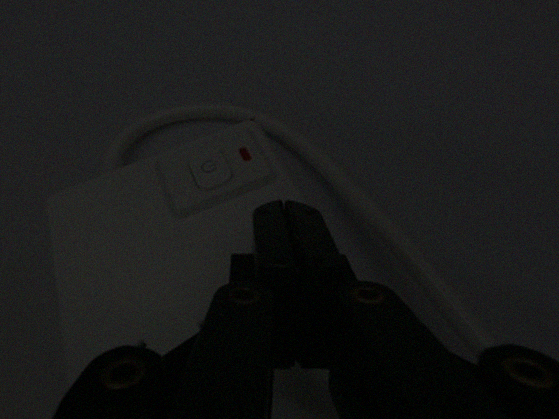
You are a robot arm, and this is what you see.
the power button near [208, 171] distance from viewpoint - 13.2 cm
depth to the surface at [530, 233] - 14.5 cm
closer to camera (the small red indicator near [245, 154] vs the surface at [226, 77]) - the small red indicator near [245, 154]
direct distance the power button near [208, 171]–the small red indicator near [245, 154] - 1.5 cm
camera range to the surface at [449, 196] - 15.5 cm
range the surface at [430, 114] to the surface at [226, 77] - 10.3 cm
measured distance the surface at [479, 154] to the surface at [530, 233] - 3.9 cm
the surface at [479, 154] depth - 16.5 cm
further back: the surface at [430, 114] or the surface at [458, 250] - the surface at [430, 114]
